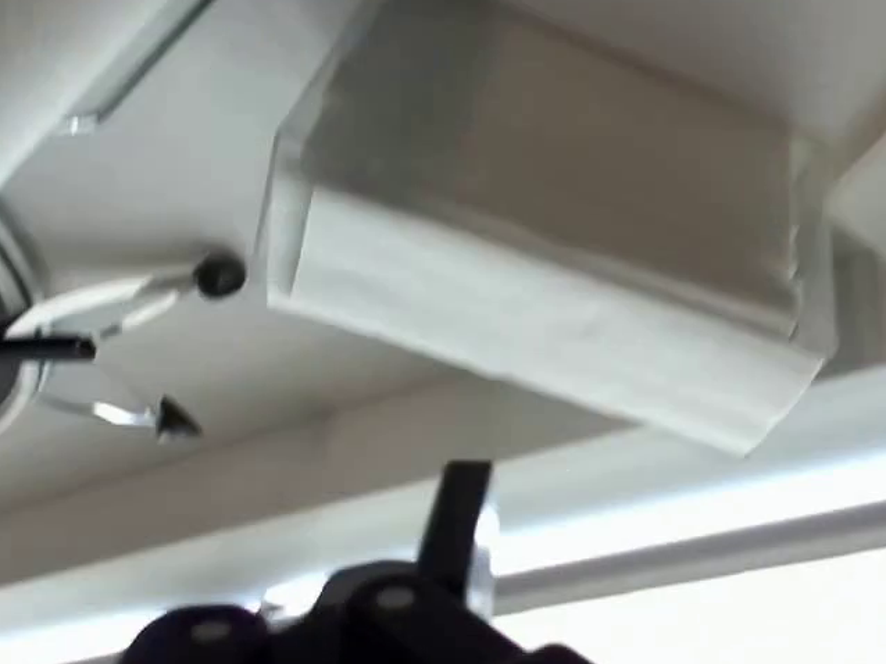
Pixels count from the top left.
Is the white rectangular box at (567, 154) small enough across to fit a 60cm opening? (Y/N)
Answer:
Y.
